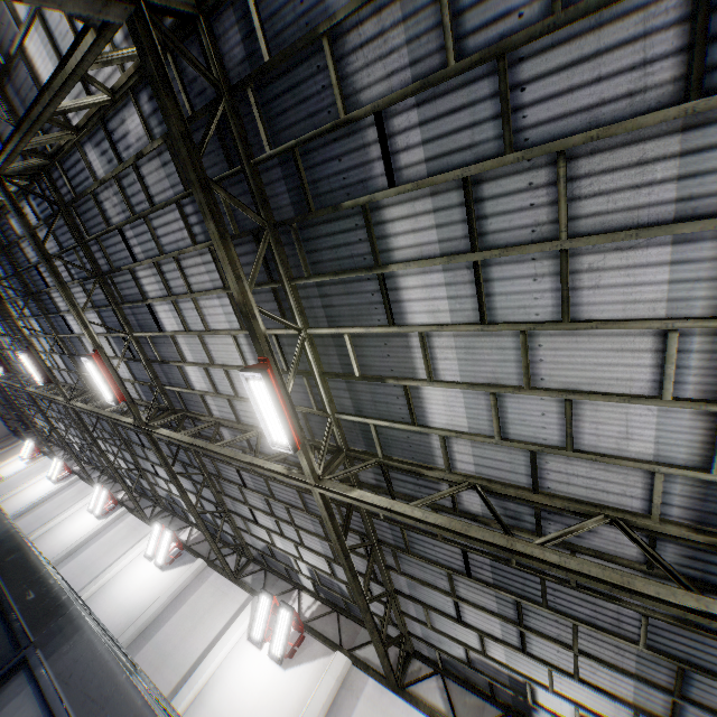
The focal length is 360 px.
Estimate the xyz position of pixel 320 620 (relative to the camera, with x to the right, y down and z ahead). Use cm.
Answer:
(-128, 894, 1226)

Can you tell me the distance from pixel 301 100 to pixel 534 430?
5558mm

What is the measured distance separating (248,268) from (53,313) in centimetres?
1311

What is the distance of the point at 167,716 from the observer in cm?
321

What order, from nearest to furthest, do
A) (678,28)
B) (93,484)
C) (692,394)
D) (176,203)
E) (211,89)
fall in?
(678,28), (692,394), (211,89), (176,203), (93,484)

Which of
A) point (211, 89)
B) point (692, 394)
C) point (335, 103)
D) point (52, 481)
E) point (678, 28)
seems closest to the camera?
point (678, 28)

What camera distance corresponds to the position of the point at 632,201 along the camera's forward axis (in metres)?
3.43

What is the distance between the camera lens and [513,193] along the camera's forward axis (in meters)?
3.93

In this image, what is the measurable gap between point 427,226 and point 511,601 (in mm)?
7376

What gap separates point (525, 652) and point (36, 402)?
26.4m

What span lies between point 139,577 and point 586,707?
1688 centimetres

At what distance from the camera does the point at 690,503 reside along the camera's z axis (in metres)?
4.42

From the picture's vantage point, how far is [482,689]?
9.52 meters

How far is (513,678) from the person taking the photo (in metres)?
8.46

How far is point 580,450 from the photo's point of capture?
16.0ft

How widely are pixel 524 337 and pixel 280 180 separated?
4268mm

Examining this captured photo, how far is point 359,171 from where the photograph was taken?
479 cm

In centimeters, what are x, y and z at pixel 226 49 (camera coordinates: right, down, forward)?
(-185, -433, 503)

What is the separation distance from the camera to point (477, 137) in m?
3.88

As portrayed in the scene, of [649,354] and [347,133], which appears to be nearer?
[649,354]

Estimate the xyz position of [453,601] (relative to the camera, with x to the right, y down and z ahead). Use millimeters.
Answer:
(2172, 5566, 8227)

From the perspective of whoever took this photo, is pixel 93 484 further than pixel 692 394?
Yes

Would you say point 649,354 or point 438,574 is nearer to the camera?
point 649,354
